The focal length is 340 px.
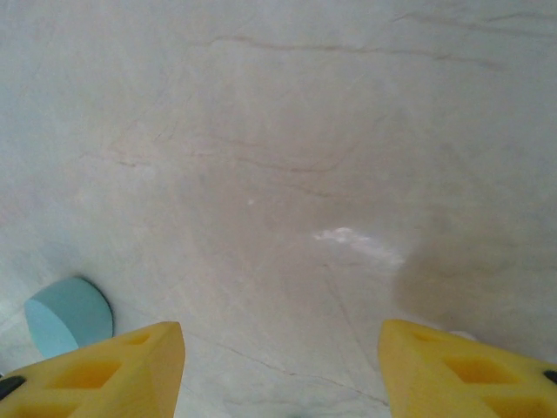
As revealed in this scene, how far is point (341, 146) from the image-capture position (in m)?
0.086

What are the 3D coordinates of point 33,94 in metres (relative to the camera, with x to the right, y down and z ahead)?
(-0.095, -0.046, 0.134)

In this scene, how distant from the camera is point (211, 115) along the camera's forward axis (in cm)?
9.9

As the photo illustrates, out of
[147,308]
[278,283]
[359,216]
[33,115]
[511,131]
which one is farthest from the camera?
[147,308]

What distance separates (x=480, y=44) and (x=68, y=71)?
0.125 m

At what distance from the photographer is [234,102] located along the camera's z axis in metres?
0.094

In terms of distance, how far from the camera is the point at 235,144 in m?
0.100

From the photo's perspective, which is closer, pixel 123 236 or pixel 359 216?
pixel 359 216

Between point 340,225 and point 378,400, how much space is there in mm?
70

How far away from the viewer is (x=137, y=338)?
0.262ft

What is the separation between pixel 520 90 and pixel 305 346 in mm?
101

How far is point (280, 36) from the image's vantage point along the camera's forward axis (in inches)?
3.18

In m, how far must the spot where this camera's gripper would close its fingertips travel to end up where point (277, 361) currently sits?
0.051

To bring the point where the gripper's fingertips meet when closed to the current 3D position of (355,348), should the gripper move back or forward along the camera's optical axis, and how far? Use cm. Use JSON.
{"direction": "forward", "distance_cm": 2.1}

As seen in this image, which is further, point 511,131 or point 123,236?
point 123,236

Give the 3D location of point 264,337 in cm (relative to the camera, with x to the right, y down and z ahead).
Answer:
(-0.4, 5.0, 13.4)

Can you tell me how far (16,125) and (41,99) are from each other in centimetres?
2.8

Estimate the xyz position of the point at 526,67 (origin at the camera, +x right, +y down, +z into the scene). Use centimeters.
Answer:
(4.7, -2.7, 6.3)

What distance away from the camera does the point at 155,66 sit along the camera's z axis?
0.332 feet

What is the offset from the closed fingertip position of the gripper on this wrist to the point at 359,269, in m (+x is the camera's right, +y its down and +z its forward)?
(0.023, -0.018, 0.007)

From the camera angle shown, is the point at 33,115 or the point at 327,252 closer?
the point at 327,252

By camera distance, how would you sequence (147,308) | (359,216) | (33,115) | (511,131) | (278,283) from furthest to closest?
(147,308) > (33,115) > (278,283) > (359,216) > (511,131)

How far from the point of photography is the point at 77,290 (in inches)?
6.74

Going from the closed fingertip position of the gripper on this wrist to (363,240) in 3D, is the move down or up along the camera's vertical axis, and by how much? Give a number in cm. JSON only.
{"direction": "up", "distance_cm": 2.7}

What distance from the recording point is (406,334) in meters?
0.078

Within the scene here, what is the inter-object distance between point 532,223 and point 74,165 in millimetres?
157
